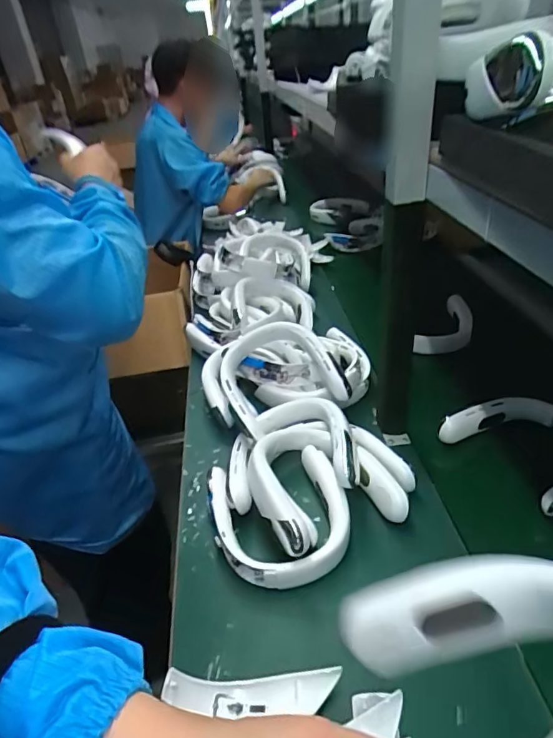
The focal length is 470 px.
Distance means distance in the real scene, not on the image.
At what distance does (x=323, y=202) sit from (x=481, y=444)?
135.8cm

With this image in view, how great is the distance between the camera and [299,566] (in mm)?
587

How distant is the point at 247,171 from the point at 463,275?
45.36 inches

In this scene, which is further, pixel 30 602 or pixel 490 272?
pixel 490 272

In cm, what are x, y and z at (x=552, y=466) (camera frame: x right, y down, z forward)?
(44.8, 15.9, 75.7)

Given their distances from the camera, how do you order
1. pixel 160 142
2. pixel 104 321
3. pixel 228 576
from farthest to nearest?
1. pixel 160 142
2. pixel 228 576
3. pixel 104 321

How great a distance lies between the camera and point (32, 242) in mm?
490

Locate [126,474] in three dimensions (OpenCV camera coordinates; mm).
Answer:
(-275, 192, 852)

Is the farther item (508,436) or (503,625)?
(508,436)

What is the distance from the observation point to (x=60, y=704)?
220 millimetres

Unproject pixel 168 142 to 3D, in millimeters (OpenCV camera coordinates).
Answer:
(-358, -753, 1549)

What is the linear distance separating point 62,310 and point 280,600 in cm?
44.2

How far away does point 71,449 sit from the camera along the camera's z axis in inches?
30.31

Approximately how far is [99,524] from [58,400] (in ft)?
0.942

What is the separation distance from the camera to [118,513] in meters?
0.873

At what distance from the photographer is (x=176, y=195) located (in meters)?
1.701

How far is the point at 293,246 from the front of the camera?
138.3 centimetres

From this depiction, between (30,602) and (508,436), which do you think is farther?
(508,436)

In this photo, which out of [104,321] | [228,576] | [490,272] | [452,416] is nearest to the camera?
[104,321]

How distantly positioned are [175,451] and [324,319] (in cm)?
96.5

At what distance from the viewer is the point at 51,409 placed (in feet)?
2.274

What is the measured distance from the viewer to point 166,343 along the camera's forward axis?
121.3 cm

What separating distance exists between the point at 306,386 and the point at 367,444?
0.183 m
